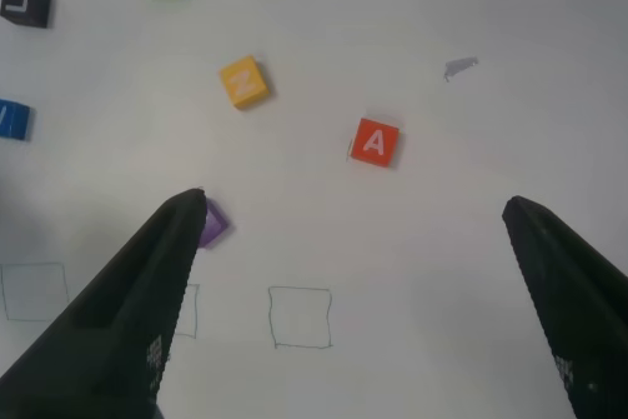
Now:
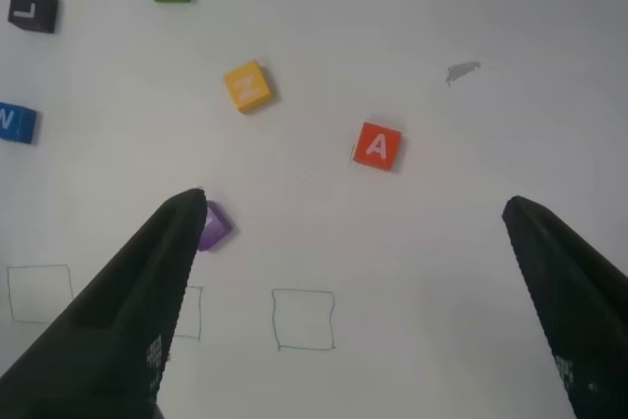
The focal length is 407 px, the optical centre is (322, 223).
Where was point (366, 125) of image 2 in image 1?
[363, 121]
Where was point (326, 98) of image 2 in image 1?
[323, 94]
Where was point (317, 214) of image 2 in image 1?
[314, 211]
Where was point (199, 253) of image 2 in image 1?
[198, 252]
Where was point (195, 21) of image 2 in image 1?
[190, 16]
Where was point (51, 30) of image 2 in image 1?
[44, 25]
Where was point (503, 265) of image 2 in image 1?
[501, 263]
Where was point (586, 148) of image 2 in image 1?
[584, 144]
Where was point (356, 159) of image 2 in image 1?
[353, 155]
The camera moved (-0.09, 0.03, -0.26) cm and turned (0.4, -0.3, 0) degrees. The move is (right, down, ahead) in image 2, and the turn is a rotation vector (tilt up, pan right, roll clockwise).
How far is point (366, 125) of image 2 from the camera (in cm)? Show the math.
Same point in image 1: (363, 121)
Lens distortion: small
With the camera's turn undone = (363, 121) rotated by (-0.4, 0.3, 0) degrees = (365, 124)
Disparity in x = 365 − 366 = -1 px, too small to triangulate
Depth by eye ≈ 30.9 cm
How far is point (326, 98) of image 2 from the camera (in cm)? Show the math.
Same point in image 1: (323, 94)
Lens distortion: small
With the camera's turn undone = (323, 94) rotated by (-0.4, 0.3, 0) degrees = (325, 97)
Disparity in x = 325 − 326 = -1 px, too small to triangulate
Depth by eye ≈ 32.7 cm
